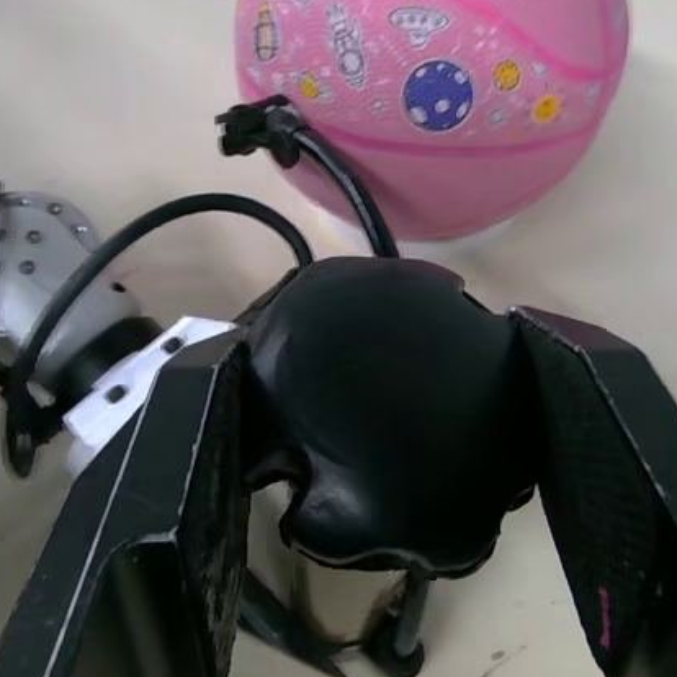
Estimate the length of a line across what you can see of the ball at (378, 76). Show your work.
True span ≈ 17.1 cm
Edge pixels: (237, 76), (618, 76)
Apparent span = 618 - 237 = 381 px
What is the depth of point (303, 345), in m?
0.08
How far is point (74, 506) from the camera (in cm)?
6.1
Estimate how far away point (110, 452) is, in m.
0.07
